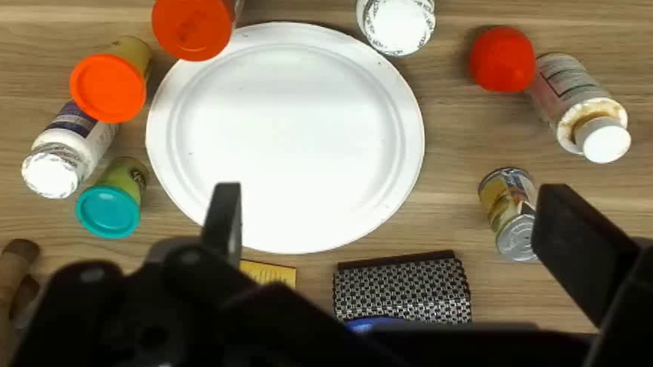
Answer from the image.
How far into the scene is the silvery can at (508,208), counting from the camera, in cm?
Answer: approximately 41.6 centimeters
To grasp the orange-lidded tub at (110,82), what opening width is needed, in cm?
Answer: approximately 5.1 centimeters
Please give distance of the silvery can at (508,208) from the white bottle at (72,150). (in cm)
Answer: approximately 32.3 centimeters
closer to camera: the teal-lidded tub at (112,202) or the white-capped bottle at (579,105)?
Answer: the white-capped bottle
